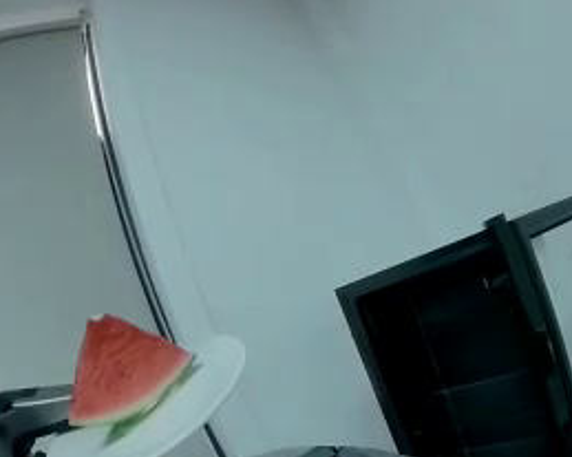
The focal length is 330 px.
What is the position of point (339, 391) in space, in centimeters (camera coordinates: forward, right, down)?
(100.5, 16.7, 53.9)

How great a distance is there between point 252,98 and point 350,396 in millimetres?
1173

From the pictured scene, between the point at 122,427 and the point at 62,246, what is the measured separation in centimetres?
111.2

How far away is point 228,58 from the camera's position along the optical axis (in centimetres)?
135.4

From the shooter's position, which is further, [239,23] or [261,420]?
[239,23]

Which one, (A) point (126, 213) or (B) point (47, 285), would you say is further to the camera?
(A) point (126, 213)

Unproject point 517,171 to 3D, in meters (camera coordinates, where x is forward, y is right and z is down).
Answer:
(0.990, 0.781, -0.225)

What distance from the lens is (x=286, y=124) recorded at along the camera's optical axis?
4.401 ft

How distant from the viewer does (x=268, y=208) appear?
3.820 feet

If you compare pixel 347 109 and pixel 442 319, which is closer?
pixel 442 319

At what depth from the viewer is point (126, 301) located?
109.9 centimetres

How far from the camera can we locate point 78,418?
18.2 cm

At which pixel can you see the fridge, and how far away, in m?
[478,360], 0.734 m

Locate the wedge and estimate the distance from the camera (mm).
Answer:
(124,365), 204 mm

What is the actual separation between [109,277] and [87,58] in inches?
38.24

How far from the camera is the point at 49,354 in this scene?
3.061ft

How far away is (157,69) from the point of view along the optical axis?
119.5 centimetres

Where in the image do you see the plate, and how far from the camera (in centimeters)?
(182,396), 19.9 centimeters

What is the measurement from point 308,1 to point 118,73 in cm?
105.8

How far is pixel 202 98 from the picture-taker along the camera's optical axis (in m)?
1.23
